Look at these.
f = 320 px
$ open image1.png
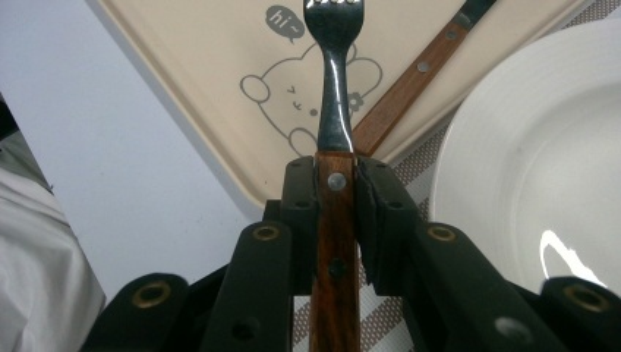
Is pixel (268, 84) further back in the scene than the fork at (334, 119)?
Yes
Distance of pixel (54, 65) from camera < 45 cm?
Yes
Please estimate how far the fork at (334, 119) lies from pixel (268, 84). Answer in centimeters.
Straight line: 10.4 cm.
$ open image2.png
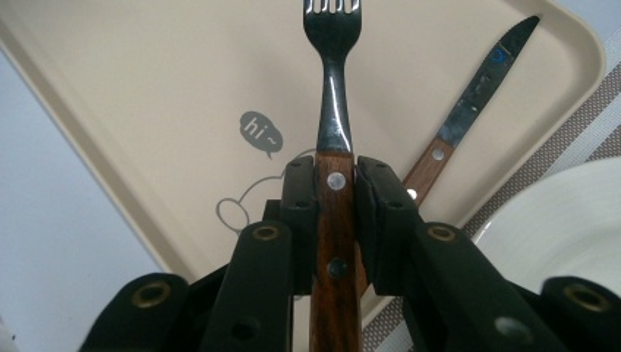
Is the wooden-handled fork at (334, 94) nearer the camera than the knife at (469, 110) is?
Yes
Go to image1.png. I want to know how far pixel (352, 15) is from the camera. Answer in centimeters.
Looks like 10.9 cm.
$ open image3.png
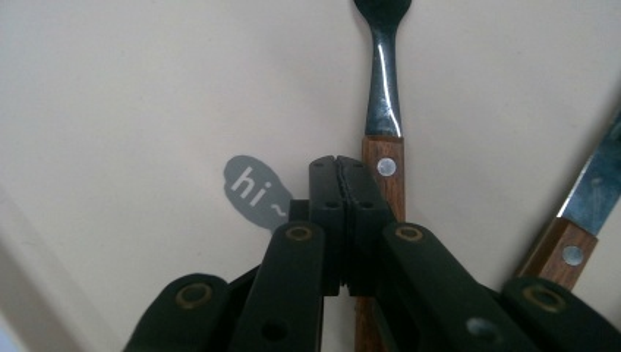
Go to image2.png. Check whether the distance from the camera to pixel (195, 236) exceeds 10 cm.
Yes
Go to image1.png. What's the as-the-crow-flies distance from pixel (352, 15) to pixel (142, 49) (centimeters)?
Looks like 15.5 cm.
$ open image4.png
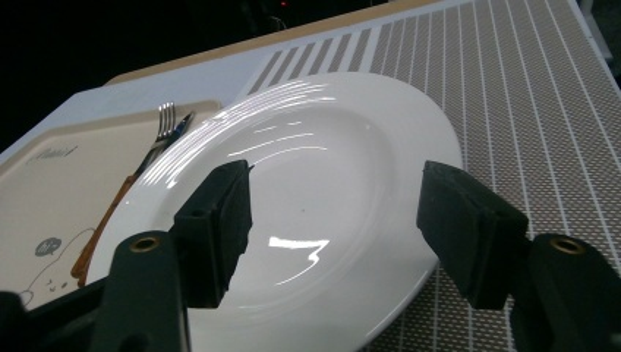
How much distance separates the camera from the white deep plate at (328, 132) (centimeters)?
That's 21.8 cm.
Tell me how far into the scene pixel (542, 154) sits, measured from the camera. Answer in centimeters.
Looks like 16.7 cm.
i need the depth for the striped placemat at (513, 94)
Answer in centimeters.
That's 20.4 cm.
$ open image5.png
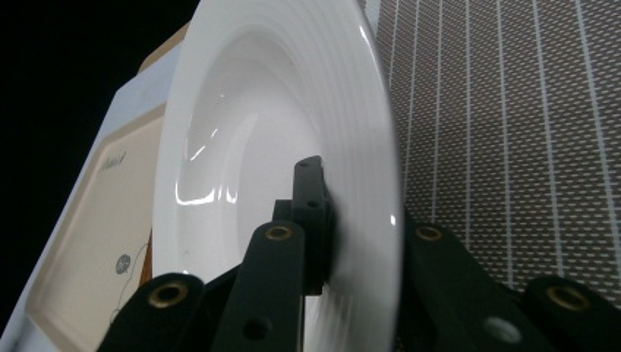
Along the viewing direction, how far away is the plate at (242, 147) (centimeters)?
Maybe 19.6 cm.
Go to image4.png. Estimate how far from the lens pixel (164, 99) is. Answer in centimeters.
Roughly 43.5 cm from the viewpoint.
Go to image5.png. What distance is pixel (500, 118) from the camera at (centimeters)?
I'd say 12.2 cm.
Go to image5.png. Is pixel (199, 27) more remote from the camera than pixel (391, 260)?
Yes
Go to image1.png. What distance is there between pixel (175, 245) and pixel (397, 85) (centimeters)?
Estimated: 14.7 cm.
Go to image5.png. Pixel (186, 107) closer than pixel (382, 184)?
No
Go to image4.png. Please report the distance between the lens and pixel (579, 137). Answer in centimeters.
Its depth is about 16.6 cm.
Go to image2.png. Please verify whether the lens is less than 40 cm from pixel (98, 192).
Yes
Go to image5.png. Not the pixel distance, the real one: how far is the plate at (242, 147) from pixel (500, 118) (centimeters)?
They're about 13.6 cm apart.
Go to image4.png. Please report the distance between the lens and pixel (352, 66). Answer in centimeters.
About 30.3 cm from the camera.
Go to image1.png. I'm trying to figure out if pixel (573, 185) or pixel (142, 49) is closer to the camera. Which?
That would be pixel (573, 185).
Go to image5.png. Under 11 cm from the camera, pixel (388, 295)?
Yes
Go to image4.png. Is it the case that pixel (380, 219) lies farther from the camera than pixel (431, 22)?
No
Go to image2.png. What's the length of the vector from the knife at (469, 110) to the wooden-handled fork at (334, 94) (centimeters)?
About 11.5 cm, straight-line.
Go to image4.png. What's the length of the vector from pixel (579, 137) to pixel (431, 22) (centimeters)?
roughly 19.0 cm
